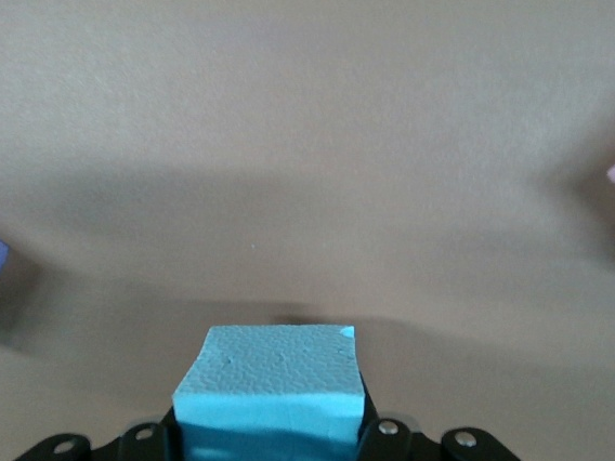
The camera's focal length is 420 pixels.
Prompt: Quick one: the surface at x=578, y=324 or the blue block located at x=272, y=392, which is farther out from the camera? Reply in plain English.
Response: Probably the surface at x=578, y=324.

Prompt: In the actual world, the blue block located at x=272, y=392 is how far from the surface at x=48, y=311? Measure in cm. Reply in plain English.
Response: Roughly 17.1 centimeters in a straight line.

Prompt: Could you estimate how far the surface at x=327, y=106 is from the camera? Measure in cm. Reply in plain English.
Response: Looks like 19.6 centimeters.

Prompt: Say the depth of the surface at x=455, y=55. Measure in cm. Reply in plain English.
Response: Maybe 18.7 centimeters.

Prompt: Can you tell how far the surface at x=48, y=311 is from the camera? Measure in cm. Reply in plain English.
Response: Approximately 22.6 centimeters.

Prompt: Report the depth value at the surface at x=118, y=313. Measure in cm. Reply in plain English.
Response: It's roughly 22.2 centimeters from the lens.

Prompt: Does the gap between the lens and the surface at x=120, y=219 exceed 15 centimeters? (yes/no)
Response: Yes

